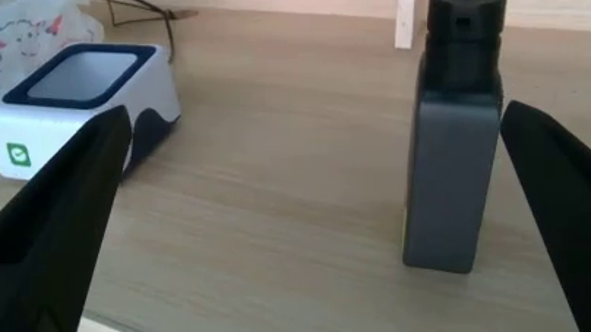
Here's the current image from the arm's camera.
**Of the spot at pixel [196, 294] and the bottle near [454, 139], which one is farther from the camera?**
Probably the spot at pixel [196, 294].

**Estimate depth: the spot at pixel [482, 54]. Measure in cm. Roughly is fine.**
17cm.

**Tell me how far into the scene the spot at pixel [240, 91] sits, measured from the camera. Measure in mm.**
455mm.

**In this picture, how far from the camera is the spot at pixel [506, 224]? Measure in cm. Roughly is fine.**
Approximately 28cm.

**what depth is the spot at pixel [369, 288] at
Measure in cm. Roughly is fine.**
Roughly 25cm from the viewpoint.

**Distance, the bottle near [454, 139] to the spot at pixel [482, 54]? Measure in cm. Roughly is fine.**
I get 3cm.

